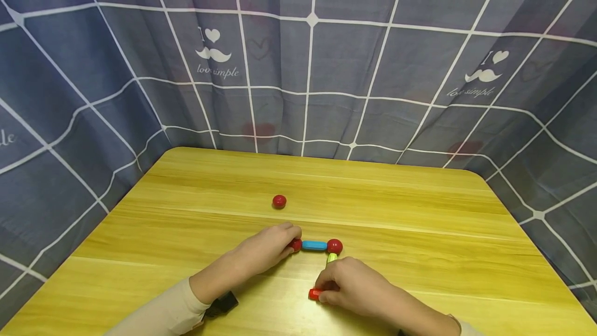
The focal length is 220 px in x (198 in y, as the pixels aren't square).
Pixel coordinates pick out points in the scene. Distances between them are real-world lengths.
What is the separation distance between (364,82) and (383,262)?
453 mm

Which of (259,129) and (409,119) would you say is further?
(259,129)

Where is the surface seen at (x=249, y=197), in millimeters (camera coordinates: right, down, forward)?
(-135, 86, 559)

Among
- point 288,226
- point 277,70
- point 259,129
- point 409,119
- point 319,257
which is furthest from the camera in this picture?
point 259,129

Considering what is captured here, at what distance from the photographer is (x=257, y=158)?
67.2 cm

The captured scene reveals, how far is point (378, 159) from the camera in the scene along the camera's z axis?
0.700 meters

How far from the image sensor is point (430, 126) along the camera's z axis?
0.584 meters

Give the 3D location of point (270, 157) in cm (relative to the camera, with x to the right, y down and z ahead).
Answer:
(-9.7, -3.4, 68.1)

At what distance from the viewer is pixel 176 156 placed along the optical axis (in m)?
0.670

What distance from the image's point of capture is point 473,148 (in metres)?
0.634

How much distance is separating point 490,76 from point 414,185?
335 millimetres

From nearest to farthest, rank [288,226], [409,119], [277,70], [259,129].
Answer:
[288,226], [277,70], [409,119], [259,129]

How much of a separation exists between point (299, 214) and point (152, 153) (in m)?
0.480

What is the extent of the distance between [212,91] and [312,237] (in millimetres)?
486

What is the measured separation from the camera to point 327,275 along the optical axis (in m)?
0.360

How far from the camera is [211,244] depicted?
462mm

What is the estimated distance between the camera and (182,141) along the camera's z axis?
0.705 metres

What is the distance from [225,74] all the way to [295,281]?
0.529 m

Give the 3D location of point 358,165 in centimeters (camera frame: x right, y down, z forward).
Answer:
(18.4, -0.9, 68.8)

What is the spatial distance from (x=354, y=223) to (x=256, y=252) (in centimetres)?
27.0

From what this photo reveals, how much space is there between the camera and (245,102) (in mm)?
573

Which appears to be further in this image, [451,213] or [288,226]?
[451,213]

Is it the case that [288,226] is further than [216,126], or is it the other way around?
[216,126]
